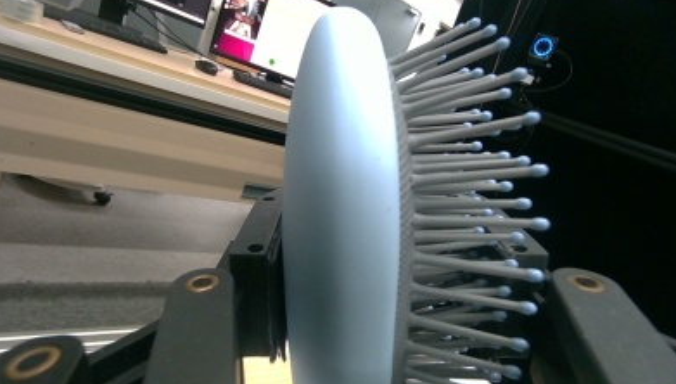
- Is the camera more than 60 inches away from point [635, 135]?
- No
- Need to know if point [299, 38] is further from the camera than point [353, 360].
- Yes
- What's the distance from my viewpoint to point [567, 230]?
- Its depth is about 44.6 inches.
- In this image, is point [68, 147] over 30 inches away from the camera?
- Yes
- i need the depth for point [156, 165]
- 48.6 inches.
